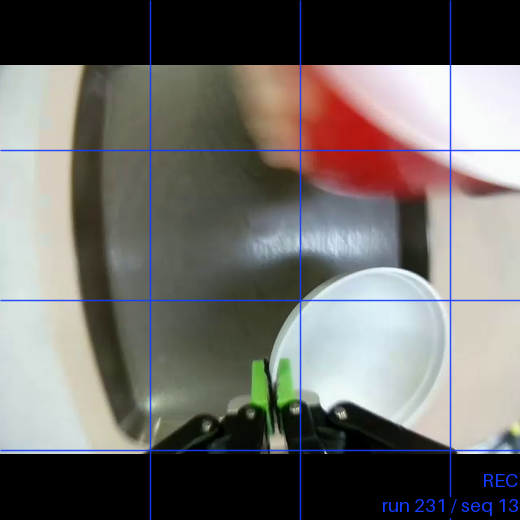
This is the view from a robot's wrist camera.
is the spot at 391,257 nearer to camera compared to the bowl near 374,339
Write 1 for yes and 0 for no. 0
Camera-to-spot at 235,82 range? 21.3 centimetres or so.
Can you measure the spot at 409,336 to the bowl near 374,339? Looks like 2.4 centimetres.
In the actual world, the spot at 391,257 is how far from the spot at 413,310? Approximately 11.1 centimetres.
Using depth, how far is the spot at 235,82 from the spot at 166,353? Somewhere around 23.7 centimetres.
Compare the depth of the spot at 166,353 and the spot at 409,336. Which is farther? The spot at 166,353 sits farther back.
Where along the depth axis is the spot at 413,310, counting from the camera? Roughly 15.0 centimetres from the viewpoint.
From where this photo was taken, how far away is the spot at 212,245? About 22.8 centimetres from the camera.
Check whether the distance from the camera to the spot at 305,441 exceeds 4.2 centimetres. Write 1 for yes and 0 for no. 1
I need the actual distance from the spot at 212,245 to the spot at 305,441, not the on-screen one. Roughly 17.2 centimetres in a straight line.
